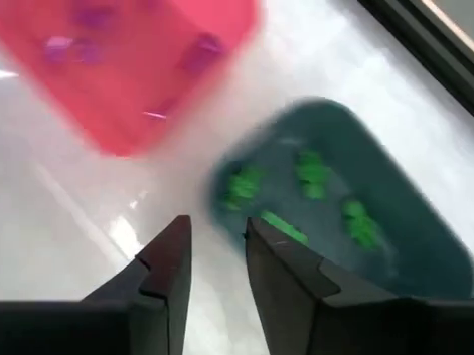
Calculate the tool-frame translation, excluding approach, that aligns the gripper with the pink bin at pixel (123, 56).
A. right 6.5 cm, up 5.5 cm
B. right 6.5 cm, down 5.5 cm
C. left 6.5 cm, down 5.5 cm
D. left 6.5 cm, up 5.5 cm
D
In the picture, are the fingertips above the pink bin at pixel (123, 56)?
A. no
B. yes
A
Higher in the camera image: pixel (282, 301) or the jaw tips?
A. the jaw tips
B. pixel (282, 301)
A
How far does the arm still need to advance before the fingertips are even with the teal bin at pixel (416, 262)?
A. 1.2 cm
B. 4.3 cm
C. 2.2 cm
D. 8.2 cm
D
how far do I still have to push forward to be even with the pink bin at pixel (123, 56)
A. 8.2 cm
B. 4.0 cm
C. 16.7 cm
C
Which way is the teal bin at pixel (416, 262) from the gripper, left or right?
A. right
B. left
A
